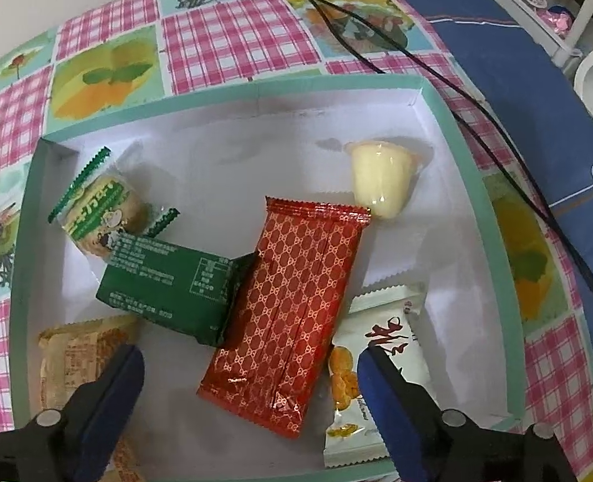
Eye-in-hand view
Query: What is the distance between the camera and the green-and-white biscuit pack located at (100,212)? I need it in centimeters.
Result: Approx. 18.1 cm
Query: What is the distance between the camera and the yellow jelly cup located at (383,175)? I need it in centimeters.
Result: Approx. 18.2 cm
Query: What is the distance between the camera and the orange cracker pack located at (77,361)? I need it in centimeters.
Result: Approx. 13.4 cm
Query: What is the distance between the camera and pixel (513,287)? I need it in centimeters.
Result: Approx. 16.6 cm
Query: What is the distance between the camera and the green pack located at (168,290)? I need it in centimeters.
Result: Approx. 16.1 cm
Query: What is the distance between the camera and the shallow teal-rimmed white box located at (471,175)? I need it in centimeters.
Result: Approx. 19.5 cm
